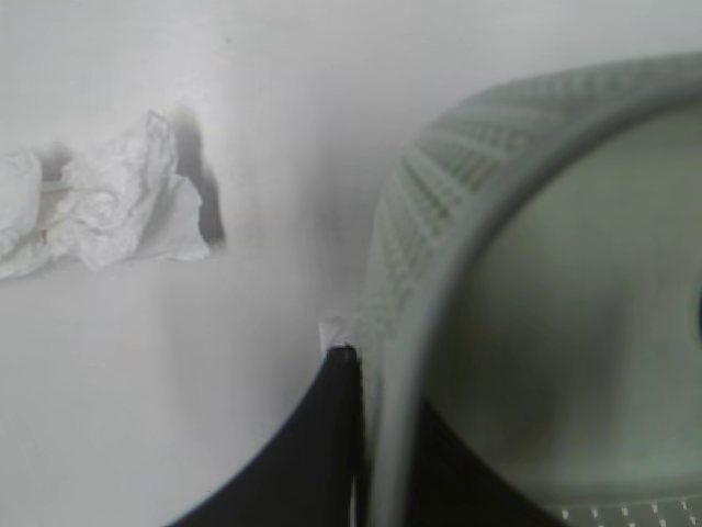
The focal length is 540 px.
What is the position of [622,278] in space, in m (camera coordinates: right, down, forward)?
(0.079, 0.009, 0.161)

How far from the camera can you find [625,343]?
16.5 cm

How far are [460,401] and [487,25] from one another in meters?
0.117

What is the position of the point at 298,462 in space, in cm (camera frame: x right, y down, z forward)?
(-0.8, 3.0, 7.5)

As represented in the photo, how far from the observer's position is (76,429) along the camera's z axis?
18.9 cm

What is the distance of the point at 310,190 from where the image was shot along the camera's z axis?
0.586ft

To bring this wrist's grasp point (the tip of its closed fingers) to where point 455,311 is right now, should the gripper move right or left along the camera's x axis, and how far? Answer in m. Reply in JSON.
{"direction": "right", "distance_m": 0.027}

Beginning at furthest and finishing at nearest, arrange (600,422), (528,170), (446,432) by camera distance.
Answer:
(600,422)
(528,170)
(446,432)

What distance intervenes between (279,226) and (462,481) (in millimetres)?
122

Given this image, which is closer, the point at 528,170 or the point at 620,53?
the point at 528,170

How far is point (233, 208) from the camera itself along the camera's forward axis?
178mm

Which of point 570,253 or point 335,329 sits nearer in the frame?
point 570,253

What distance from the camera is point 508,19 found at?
17.2 cm

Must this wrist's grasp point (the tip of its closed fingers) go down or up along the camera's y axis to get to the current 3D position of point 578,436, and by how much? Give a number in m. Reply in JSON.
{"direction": "down", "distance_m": 0.026}

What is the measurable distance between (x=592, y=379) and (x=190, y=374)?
13.3 cm

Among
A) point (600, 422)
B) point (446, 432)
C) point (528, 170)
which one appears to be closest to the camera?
point (446, 432)

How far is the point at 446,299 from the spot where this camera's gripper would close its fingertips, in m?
0.043

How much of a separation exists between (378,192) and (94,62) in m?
0.096

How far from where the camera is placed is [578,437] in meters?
0.169

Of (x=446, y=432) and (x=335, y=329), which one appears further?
(x=335, y=329)

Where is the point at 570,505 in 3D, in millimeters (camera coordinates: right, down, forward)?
(69, 82, 173)

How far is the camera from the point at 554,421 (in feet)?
0.546

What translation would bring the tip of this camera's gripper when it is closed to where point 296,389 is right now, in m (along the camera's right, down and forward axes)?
(-0.023, 0.018, 0.074)

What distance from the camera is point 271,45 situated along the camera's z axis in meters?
0.167

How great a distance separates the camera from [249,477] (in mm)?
72

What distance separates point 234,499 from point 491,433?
114 millimetres

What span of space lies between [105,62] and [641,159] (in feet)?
0.520
